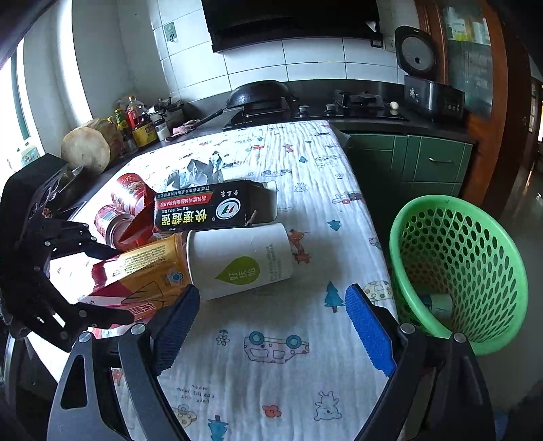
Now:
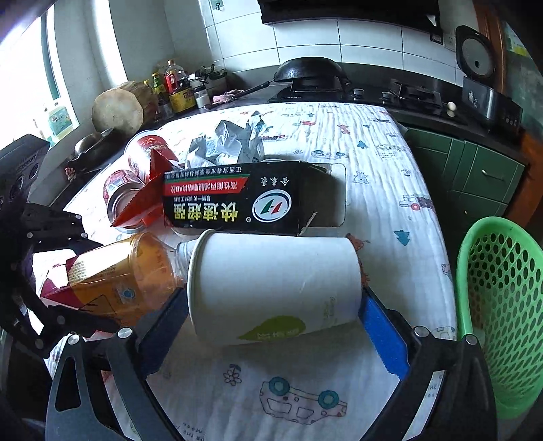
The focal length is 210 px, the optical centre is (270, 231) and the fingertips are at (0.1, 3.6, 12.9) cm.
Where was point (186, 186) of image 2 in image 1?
[172, 202]
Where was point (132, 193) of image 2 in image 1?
[125, 221]
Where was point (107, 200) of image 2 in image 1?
[104, 232]
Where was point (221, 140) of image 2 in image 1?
[192, 175]
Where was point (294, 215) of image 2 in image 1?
[242, 212]
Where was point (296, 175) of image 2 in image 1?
[243, 188]
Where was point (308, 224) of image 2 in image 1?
[251, 217]
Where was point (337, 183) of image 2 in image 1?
[270, 191]
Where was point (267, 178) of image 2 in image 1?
[225, 192]
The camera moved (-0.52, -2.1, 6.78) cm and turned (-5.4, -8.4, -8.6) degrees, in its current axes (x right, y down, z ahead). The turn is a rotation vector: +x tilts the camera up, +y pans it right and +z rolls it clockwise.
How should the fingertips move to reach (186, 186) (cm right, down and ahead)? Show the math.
In image 1: (172, 202)
Lens distortion: too large to triangulate
Depth by eye ~ 13.8 cm
Right of the camera ~ -6.0 cm
Down from the camera ~ -3.2 cm
From the fingertips = (right, down, depth) - fingertips = (-6.0, -3.2, 13.8) - (0.1, 3.6, 12.9) = (-6.1, -6.8, 0.9) cm
Between the fingers? no
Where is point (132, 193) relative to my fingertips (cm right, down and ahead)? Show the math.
In image 1: (125, 221)
Lens distortion: too large to triangulate
Depth by eye ~ 19.7 cm
Right of the camera ~ -15.7 cm
Down from the camera ~ -4.3 cm
From the fingertips = (right, down, depth) - fingertips = (-15.7, -4.3, 19.7) - (0.1, 3.6, 12.9) = (-15.8, -7.9, 6.8) cm
Between the fingers? no
